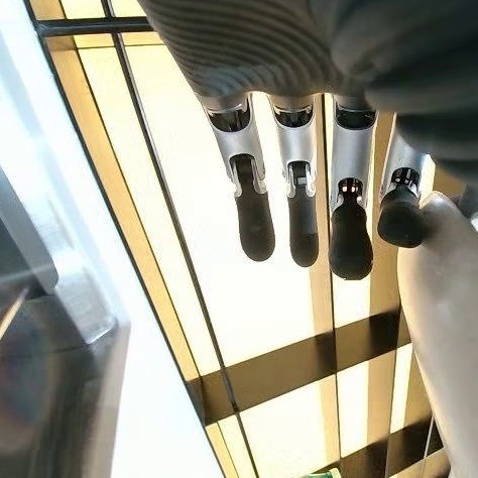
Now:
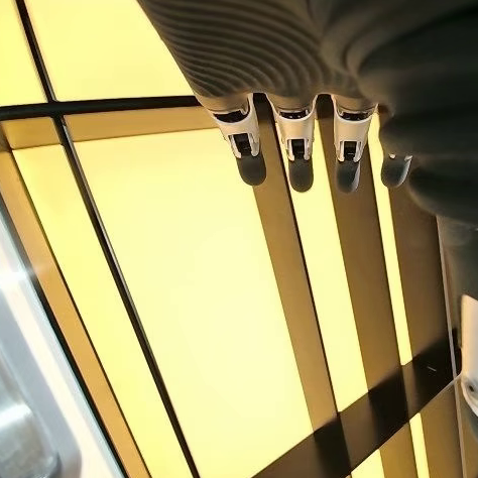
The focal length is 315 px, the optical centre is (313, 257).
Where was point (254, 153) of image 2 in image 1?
moved
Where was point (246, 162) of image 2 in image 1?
moved
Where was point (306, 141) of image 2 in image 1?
moved
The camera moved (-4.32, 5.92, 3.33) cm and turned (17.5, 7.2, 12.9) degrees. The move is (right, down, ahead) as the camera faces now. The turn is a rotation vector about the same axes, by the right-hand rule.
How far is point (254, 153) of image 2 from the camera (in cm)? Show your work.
Same point in image 1: it moved, so can't triangulate
Depth by eye ≈ 15.6 cm
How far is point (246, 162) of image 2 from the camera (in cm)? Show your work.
Same point in image 1: it moved, so can't triangulate
Depth by eye ≈ 16.0 cm
